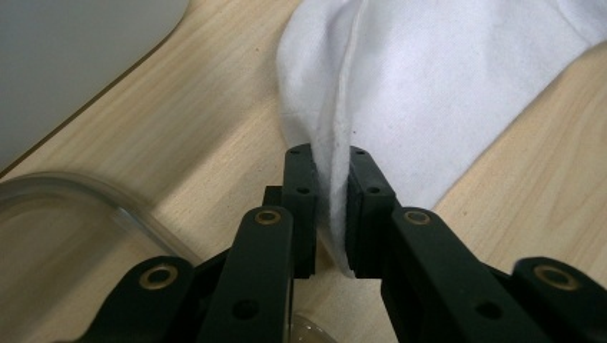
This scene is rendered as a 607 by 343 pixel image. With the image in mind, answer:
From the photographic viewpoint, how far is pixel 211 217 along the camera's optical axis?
10.8 cm

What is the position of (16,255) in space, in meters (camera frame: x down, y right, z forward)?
(0.026, -0.090, 0.097)

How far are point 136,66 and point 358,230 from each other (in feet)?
0.33

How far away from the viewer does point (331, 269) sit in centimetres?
11.0

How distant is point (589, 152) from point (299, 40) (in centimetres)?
13.4

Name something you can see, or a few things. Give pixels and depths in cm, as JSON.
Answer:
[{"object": "cloth", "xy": [430, 86], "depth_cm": 11.7}]

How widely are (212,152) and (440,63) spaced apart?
93mm

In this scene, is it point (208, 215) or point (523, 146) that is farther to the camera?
point (523, 146)

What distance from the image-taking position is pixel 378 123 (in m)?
0.11

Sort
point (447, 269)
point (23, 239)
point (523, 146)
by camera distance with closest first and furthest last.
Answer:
point (447, 269)
point (23, 239)
point (523, 146)

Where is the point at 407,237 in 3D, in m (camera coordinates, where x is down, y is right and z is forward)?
(0.013, 0.021, 0.063)

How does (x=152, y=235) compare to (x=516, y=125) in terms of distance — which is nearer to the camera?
(x=152, y=235)

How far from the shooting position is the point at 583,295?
2.02 inches

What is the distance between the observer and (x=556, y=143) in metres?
0.13

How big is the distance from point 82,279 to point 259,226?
7.4 centimetres

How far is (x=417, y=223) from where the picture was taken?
68mm

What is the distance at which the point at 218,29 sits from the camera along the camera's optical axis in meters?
0.12

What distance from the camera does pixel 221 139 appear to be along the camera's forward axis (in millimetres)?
114
